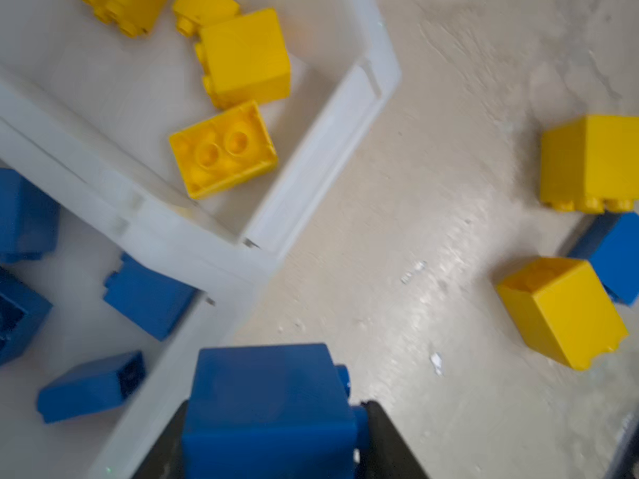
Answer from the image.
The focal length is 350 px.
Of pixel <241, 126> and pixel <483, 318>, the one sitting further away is pixel <483, 318>.
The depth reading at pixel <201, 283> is 14.1 cm.
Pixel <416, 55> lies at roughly 20.5 cm from the camera.
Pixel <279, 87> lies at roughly 17.8 cm from the camera.
